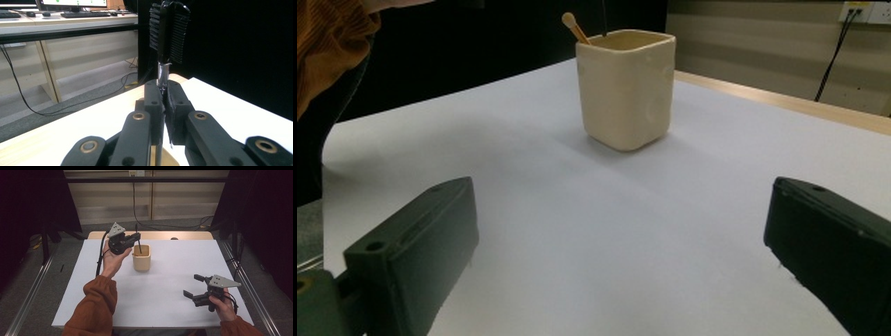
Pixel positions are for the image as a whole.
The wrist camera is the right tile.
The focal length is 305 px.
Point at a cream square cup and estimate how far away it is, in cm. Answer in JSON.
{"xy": [626, 90], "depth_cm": 28.7}
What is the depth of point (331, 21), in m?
0.26
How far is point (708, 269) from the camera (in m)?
0.20
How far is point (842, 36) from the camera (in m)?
1.12
